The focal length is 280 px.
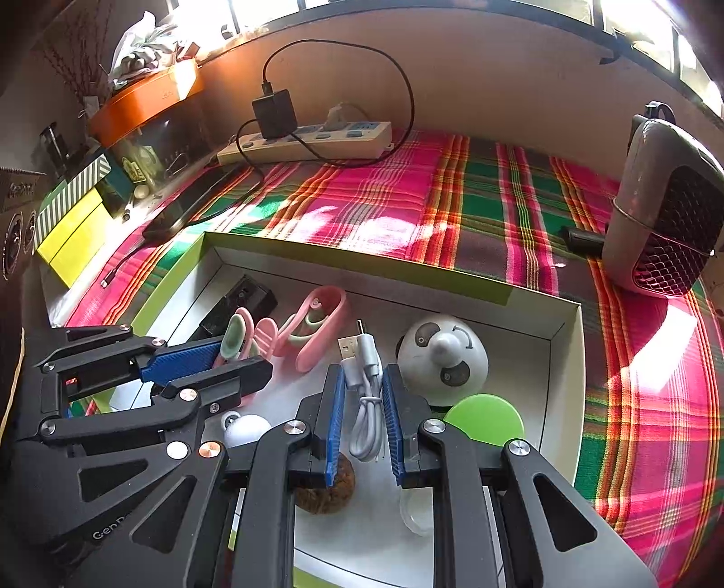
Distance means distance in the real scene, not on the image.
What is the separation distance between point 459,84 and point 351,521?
0.440m

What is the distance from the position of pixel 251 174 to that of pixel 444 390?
1.114 feet

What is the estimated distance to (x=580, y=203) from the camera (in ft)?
0.684

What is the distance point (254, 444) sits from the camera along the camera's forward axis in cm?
7.5

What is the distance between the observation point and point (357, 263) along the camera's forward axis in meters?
0.146

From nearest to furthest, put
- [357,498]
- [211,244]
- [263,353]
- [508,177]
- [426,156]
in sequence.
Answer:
[357,498]
[263,353]
[211,244]
[508,177]
[426,156]

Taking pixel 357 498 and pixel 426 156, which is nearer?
pixel 357 498

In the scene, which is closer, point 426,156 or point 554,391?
point 554,391

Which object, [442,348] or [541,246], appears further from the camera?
[541,246]

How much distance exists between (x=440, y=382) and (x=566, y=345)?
0.220 ft

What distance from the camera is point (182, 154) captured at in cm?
39.9

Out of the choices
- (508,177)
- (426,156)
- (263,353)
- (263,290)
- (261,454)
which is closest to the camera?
(261,454)

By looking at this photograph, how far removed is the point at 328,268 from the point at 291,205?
0.115 m

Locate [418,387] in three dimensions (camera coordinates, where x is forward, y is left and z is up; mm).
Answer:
(120, -26, -38)

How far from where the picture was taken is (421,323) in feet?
0.427

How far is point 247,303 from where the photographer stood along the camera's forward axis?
151 mm

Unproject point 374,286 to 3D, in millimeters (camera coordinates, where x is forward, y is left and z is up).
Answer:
(154, -8, 10)

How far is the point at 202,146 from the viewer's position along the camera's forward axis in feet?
1.413

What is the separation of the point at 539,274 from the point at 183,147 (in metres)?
0.587

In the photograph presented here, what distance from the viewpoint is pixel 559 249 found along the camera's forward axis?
174mm

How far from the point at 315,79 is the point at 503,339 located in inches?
17.15

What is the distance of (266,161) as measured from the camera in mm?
328

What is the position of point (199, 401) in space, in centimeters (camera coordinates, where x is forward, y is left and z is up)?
(8.8, 6.1, -3.7)
